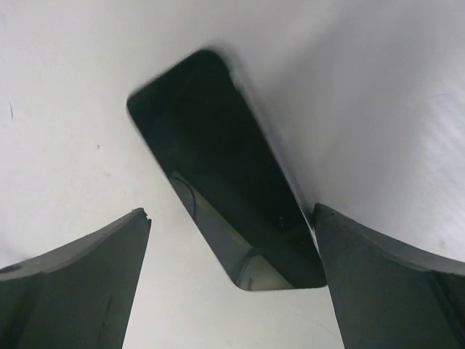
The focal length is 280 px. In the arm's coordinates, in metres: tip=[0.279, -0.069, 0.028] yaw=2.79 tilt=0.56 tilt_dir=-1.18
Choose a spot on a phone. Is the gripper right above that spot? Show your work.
Phone: pixel (217, 160)
Where the gripper would land: (239, 200)
Gap right in the picture: about -0.012 m
Gap up in the picture: about 0.023 m
Picture right, in the arm's axes = (cos(yaw), sin(yaw)) = (cos(2.79), sin(2.79)) = (-0.939, 0.344)
Picture up, in the arm's axes = (-sin(yaw), cos(yaw)) = (-0.344, -0.939)
Move = gap right * picture right + gap up * picture up = -0.012 * (-0.939, 0.344) + 0.023 * (-0.344, -0.939) = (0.003, -0.026) m
New position = tip + move = (0.279, -0.069) + (0.003, -0.026) = (0.282, -0.095) m
Distance to move = sqrt(0.003^2 + (-0.026)^2) = 0.026 m
Lined up (within 0.02 m)? 0.026 >= 0.02, so no
